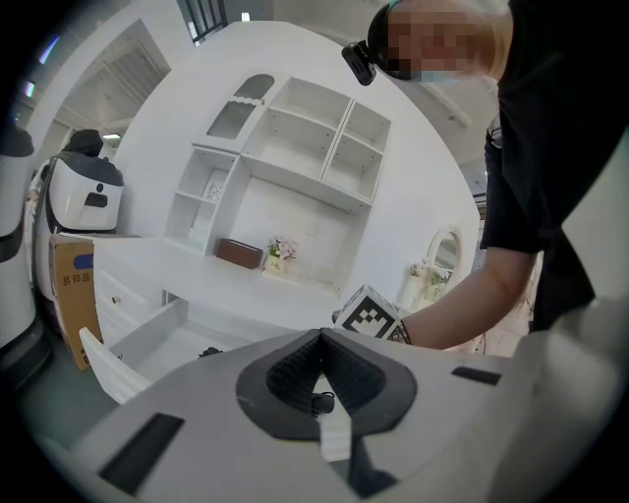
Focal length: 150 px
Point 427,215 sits 1.08 metres from the camera.
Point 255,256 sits 0.70 metres from the camera.
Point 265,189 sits 0.85 metres from the camera.
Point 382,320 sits 0.16 metres from the camera.
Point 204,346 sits 0.29 metres from the camera.
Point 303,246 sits 0.92 metres from the camera.
